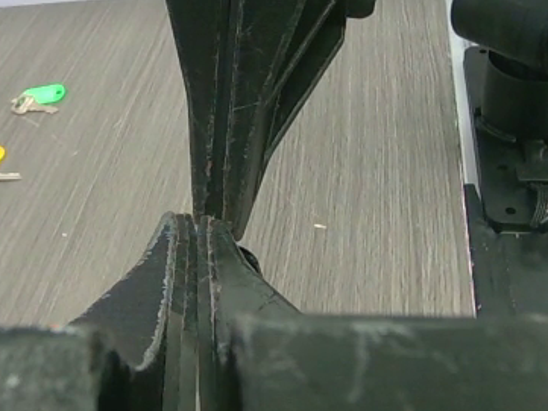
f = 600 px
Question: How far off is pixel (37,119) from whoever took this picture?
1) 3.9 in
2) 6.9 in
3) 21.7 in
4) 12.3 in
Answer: 3) 21.7 in

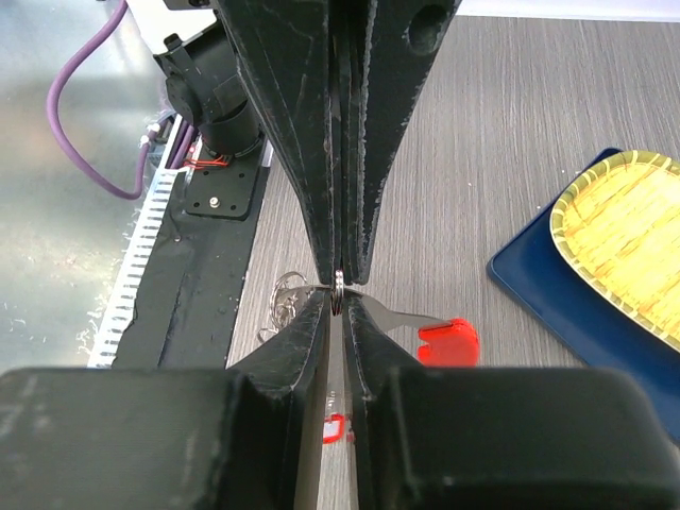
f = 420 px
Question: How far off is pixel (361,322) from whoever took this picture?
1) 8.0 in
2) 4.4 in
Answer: 2) 4.4 in

